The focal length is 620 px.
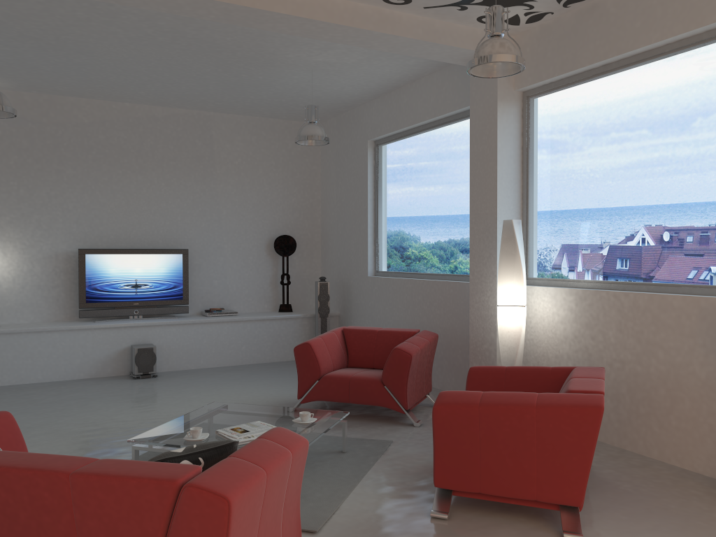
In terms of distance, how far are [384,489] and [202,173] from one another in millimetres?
5967

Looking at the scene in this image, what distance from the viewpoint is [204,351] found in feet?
26.7

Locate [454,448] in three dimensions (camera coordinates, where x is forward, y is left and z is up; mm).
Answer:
(3542, -549, -1028)

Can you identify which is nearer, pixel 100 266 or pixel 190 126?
pixel 100 266

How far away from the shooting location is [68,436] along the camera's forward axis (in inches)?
200

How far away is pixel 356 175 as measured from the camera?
8.51 m

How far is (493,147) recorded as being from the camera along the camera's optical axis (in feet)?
18.7

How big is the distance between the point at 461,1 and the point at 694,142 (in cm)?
207

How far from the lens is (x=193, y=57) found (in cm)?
633

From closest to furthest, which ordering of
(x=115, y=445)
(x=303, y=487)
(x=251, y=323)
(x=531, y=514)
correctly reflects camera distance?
(x=531, y=514) < (x=303, y=487) < (x=115, y=445) < (x=251, y=323)

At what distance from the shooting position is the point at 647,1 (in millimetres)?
4504

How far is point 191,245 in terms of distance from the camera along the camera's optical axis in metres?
8.63

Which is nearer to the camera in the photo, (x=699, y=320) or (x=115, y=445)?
(x=699, y=320)

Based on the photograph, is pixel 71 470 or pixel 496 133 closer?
pixel 71 470

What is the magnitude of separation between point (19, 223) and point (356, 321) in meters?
4.44

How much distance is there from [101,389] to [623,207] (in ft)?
18.4

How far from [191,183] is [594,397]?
21.9 ft

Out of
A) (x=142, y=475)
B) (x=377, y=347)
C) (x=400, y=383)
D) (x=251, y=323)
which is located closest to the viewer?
(x=142, y=475)

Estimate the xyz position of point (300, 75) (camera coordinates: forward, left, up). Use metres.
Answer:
(6.95, 0.65, 2.17)

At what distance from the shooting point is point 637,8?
15.0 ft

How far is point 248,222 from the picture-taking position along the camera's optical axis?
29.6 feet

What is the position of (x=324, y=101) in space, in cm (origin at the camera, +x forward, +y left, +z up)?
(812, 44, 219)

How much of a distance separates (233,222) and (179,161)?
1126 millimetres
